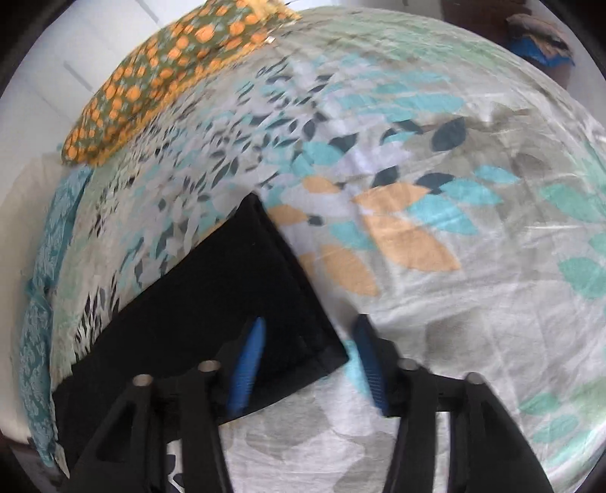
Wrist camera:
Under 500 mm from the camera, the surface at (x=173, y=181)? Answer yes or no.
yes
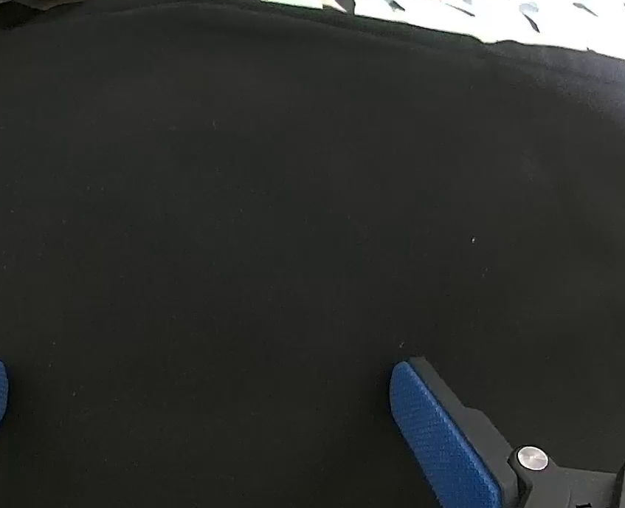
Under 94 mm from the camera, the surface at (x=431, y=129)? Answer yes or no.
no
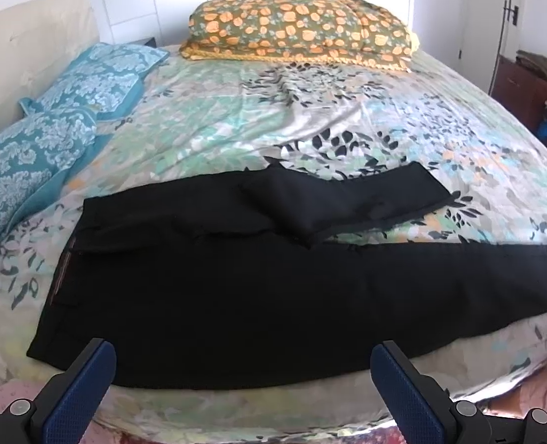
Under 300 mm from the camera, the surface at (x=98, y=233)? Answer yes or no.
no
